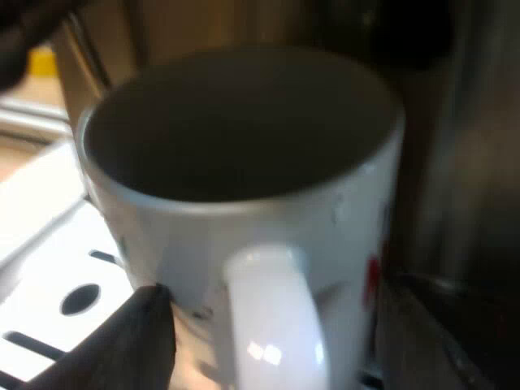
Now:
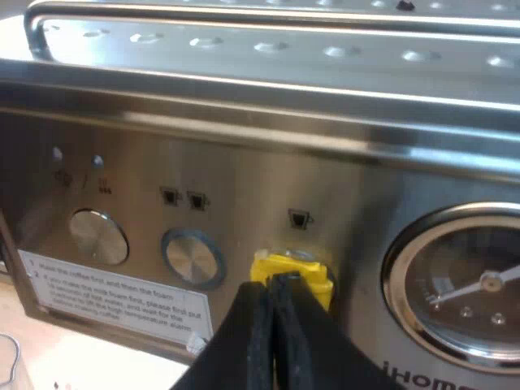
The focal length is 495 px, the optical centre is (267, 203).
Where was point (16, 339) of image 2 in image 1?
out of view
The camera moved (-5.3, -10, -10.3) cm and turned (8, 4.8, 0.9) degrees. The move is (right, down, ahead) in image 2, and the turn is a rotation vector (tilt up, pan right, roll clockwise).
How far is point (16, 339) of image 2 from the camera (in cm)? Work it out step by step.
In image 1: out of view, so can't triangulate
Depth ≈ 46.5 cm
